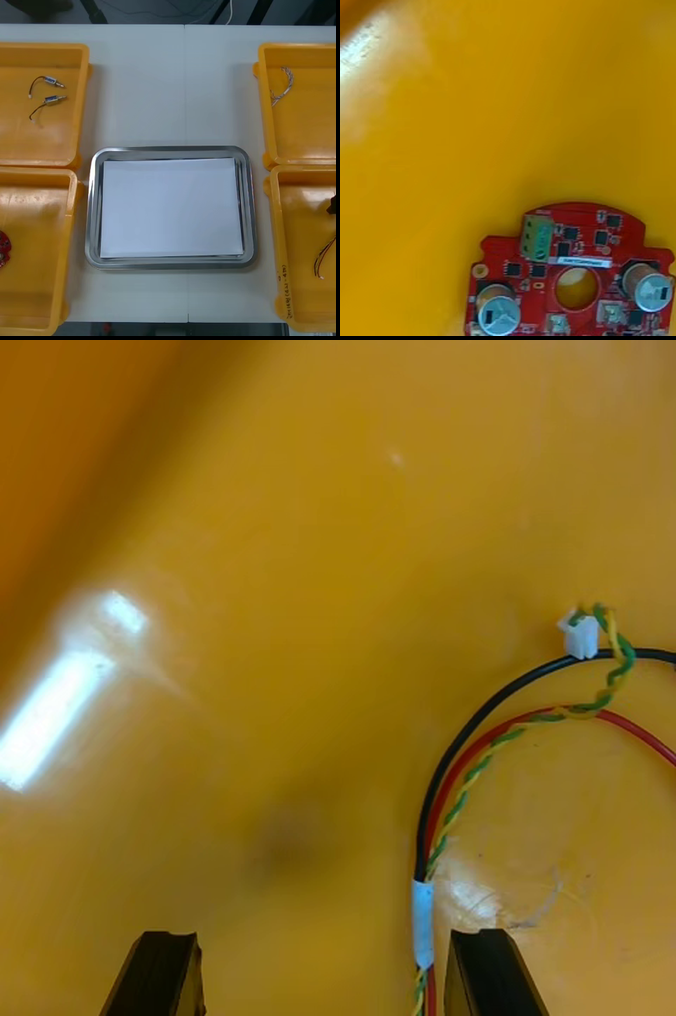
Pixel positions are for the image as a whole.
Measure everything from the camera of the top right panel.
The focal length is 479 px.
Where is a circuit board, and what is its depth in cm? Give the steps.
Position in the image: (568, 304)
Endpoints: (468, 295), (670, 313)
Size in pixels = √((670 − 468)² + (313 − 295)²) = 203 px
Physical size ≈ 9.1 cm
Distance = focal length × physical size ÷ size in pixels = 479 × 9.1 ÷ 203 = 21.5 cm
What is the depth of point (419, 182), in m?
0.189
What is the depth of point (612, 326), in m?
0.208
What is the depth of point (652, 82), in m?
0.192
